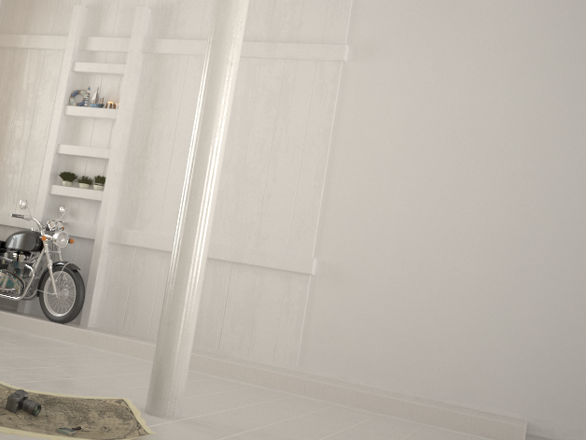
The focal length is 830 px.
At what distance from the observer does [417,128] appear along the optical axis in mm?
8561

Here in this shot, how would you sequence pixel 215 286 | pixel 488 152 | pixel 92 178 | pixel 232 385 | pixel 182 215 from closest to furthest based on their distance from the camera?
pixel 182 215 → pixel 232 385 → pixel 488 152 → pixel 215 286 → pixel 92 178

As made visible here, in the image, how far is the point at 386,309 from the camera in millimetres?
8417

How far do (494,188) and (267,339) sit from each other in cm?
266

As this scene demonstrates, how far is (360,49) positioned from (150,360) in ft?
12.7

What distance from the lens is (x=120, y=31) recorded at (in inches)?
380

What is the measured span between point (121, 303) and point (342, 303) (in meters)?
2.48

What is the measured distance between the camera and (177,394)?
538 centimetres

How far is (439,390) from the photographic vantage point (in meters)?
8.20

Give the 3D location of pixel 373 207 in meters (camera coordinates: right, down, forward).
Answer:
(0.79, -0.13, 8.58)

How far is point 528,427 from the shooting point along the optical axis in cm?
790

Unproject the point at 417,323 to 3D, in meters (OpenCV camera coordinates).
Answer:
(1.16, 0.98, 8.32)

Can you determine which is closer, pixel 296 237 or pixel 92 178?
pixel 296 237

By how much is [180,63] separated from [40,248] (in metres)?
2.64

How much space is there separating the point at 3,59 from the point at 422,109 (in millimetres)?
5236

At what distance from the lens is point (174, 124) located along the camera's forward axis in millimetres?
9296

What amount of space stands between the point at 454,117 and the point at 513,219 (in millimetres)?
1127

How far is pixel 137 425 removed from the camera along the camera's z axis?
4.67 m

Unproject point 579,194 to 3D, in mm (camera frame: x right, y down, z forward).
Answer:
(2547, -240, 8089)

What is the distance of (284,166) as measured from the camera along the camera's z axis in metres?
8.87

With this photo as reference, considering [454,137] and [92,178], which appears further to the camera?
[92,178]

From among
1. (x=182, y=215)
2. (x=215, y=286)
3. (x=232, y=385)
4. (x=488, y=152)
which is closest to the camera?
(x=182, y=215)

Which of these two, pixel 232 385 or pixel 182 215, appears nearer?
pixel 182 215
